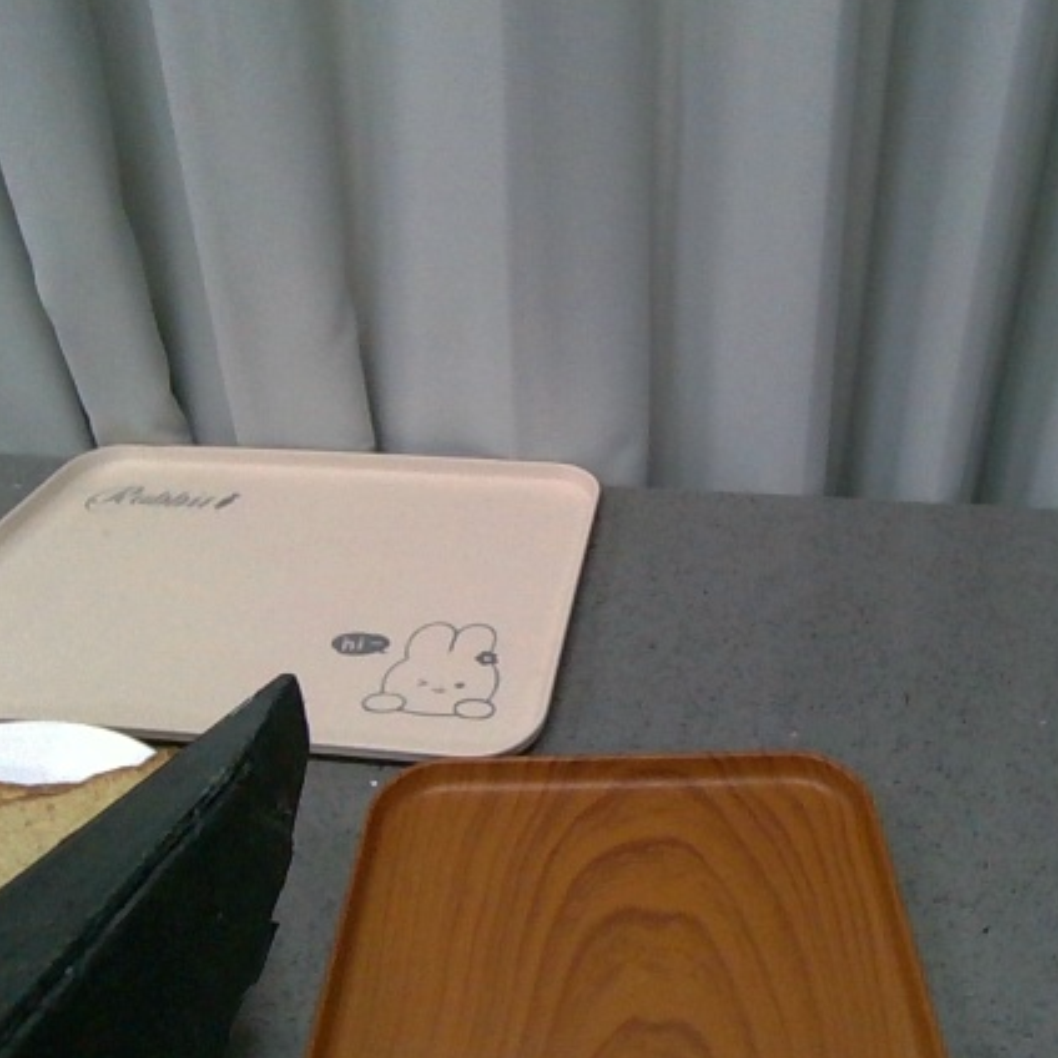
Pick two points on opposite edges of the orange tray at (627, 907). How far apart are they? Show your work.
True span ≈ 22.5 cm
Edge pixels: (345, 908), (902, 908)
Span in pixels = 902 − 345 = 557 px
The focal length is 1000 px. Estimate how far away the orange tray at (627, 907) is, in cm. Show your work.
Depth = focal length × true span ÷ span in pixels = 1000 × 22.5 ÷ 557 = 40.4 cm
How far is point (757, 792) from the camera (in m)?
0.46
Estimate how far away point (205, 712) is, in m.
0.51
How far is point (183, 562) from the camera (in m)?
0.62
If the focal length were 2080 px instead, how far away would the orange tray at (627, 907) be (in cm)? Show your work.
Depth = focal length × true span ÷ span in pixels = 2080 × 22.5 ÷ 557 = 84.0 cm
